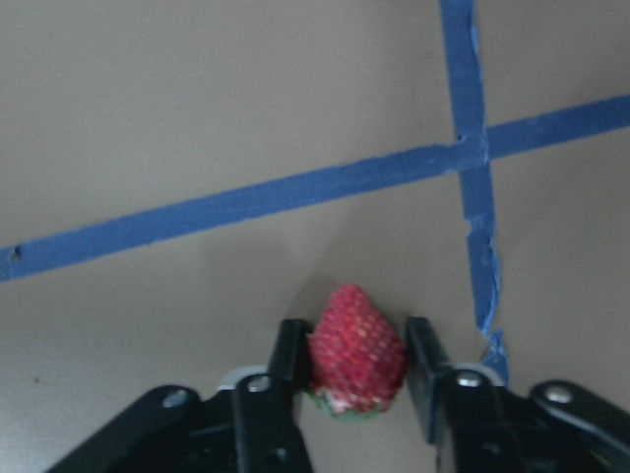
Is the spot at (x=607, y=219) nearer the camera than the spot at (x=297, y=413) is?
(A) Yes
(B) No
Answer: (B) No
Estimate depth: the spot at (x=472, y=60).
(A) 130 mm
(B) 404 mm
(C) 713 mm
(D) 229 mm
Answer: (A) 130 mm
Camera-to-spot at (x=208, y=24) range?
(A) 335 mm
(B) 72 mm
(C) 121 mm
(D) 201 mm
Answer: (C) 121 mm
